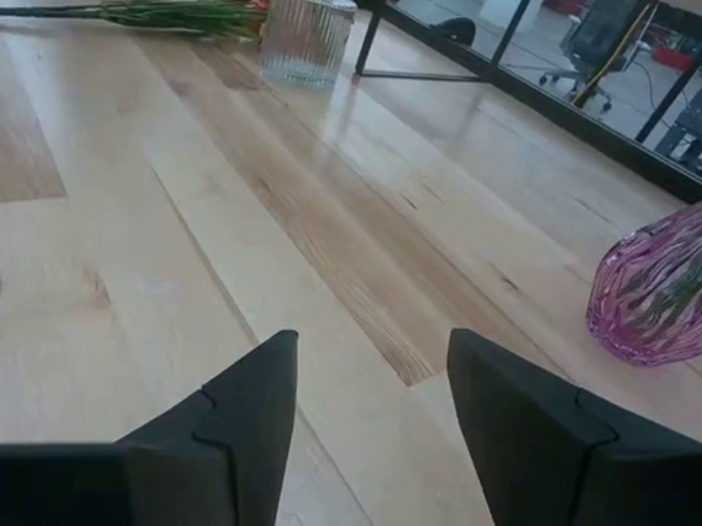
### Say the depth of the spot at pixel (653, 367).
241 mm

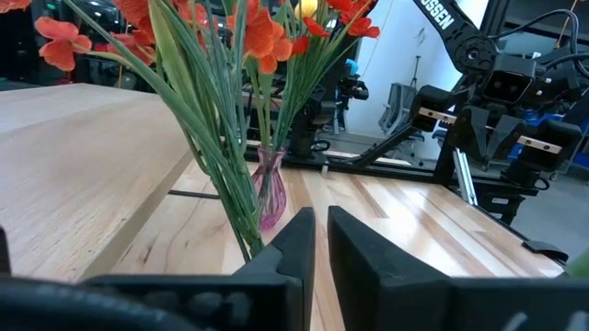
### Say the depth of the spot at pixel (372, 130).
4892 mm

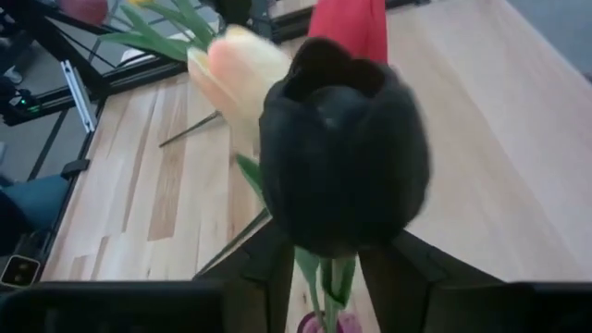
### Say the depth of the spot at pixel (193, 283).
36 mm

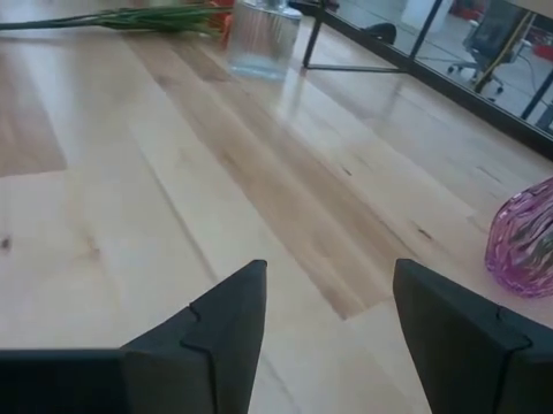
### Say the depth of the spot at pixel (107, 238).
183 mm

